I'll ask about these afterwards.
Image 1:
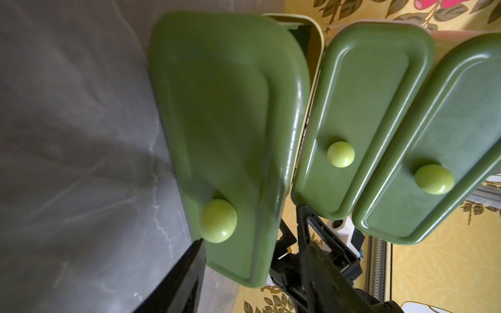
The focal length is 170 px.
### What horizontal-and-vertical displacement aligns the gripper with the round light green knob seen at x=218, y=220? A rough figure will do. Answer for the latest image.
19 mm to the left, 11 mm up

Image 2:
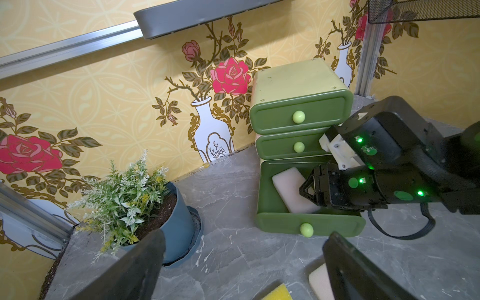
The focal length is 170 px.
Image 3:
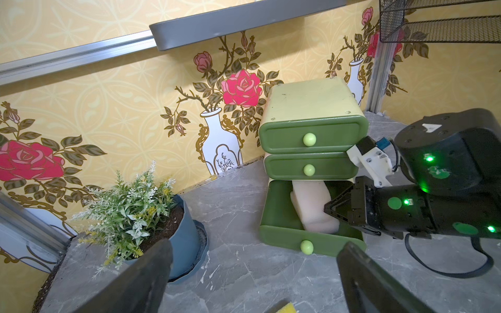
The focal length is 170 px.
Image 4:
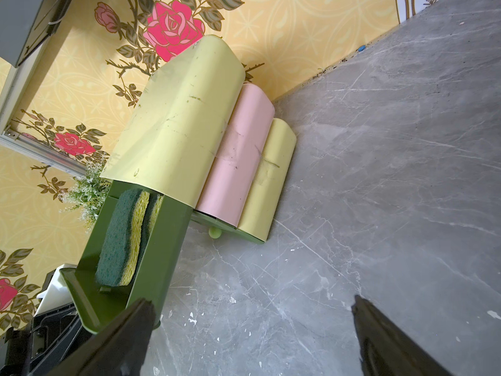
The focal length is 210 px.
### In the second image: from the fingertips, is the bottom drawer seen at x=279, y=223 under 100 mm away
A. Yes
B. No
B

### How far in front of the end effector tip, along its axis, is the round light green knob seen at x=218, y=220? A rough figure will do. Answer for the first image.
9 mm

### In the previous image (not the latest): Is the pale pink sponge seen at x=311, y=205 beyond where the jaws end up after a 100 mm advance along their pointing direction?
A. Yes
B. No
A

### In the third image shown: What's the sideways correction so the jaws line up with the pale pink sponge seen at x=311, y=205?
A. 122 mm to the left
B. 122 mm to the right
B

